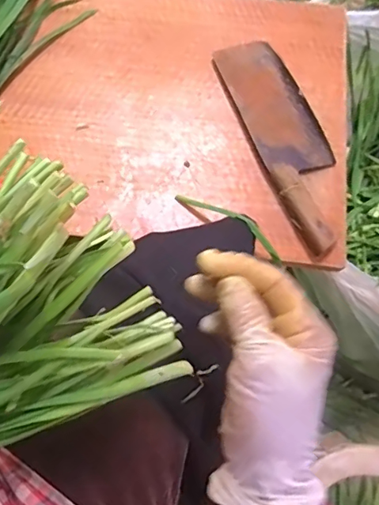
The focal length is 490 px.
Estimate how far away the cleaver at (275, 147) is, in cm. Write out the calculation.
Edges: (229, 47), (330, 251)
True span ≈ 26.8 cm
Span in pixels = sqrt((330 - 229)^2 + (251 - 47)^2) = 228 px
Distance from the camera = focal length * true span / span in pixels = 490 * 26.8 / 228 = 57.6 cm
